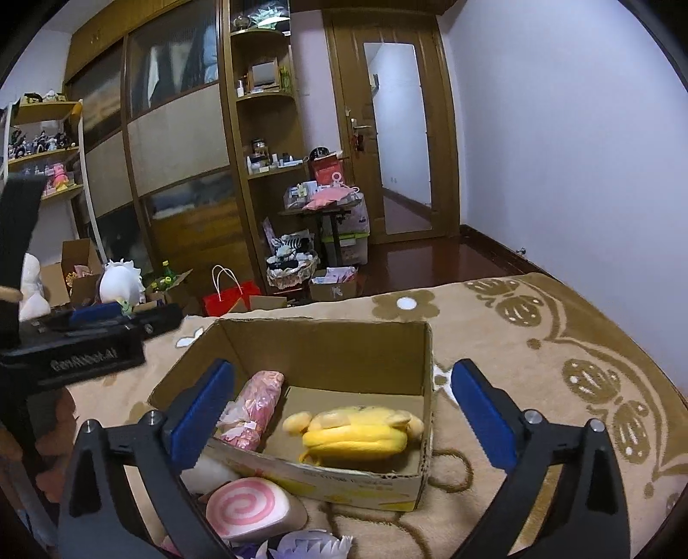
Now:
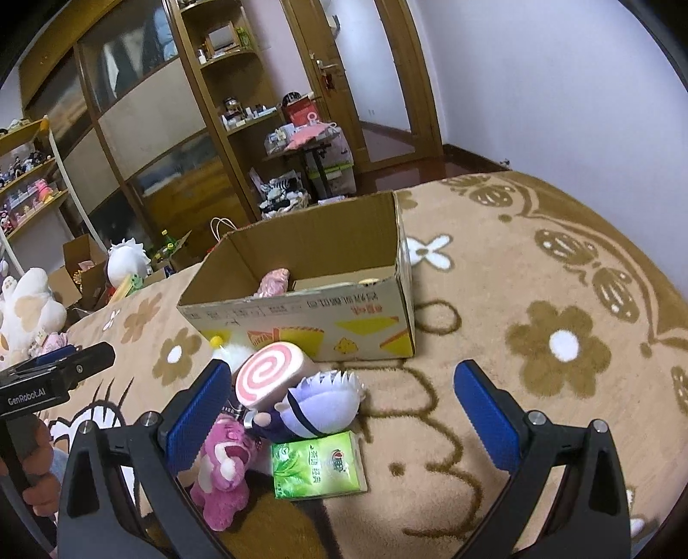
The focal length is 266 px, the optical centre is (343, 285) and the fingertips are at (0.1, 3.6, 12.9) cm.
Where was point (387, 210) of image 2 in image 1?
[419, 341]
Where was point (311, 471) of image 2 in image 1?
out of view
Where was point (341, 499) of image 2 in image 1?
out of view
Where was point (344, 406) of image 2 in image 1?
out of view
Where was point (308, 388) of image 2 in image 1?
[291, 555]
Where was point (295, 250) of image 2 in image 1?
[296, 355]
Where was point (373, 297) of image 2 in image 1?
[386, 484]
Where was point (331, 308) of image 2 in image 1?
[332, 480]
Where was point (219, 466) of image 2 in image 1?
out of view
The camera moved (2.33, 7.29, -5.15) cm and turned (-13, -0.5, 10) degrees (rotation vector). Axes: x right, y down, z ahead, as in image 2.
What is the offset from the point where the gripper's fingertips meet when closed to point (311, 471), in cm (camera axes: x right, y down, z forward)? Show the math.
Same point in image 1: out of view, so can't triangulate
Depth by eye ~ 17.4 cm
Right of the camera ~ -2.6 cm
Down from the camera ~ 14.9 cm
From the fingertips = (right, down, depth) - fingertips = (-2.6, 14.9, 17.4) - (0.1, 3.6, 12.9) = (-2.7, 11.3, 4.5) cm
Between the fingers? no
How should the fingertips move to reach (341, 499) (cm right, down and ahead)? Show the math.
Same point in image 1: out of view, so can't triangulate
Depth by eye ~ 17.2 cm
Right of the camera ~ -0.2 cm
Down from the camera ~ 18.3 cm
From the fingertips = (right, down, depth) - fingertips = (-0.2, 18.3, 17.2) - (0.1, 3.6, 12.9) = (-0.3, 14.7, 4.3) cm
Between the fingers? no
